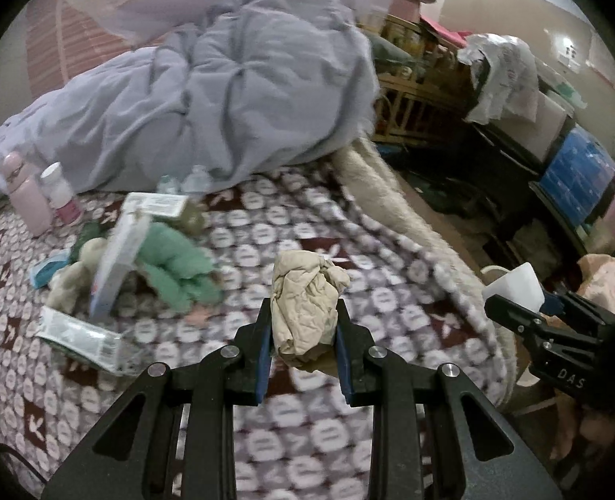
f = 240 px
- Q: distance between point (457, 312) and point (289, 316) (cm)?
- Best guess: 19.3 cm.
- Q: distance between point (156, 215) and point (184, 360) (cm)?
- Best guess: 15.1 cm.
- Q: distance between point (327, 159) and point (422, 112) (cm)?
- Best guess: 101.6 cm.
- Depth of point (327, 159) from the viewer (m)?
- About 0.331 m.
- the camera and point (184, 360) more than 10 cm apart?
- yes
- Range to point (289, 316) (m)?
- It's roughly 0.102 m from the lens.
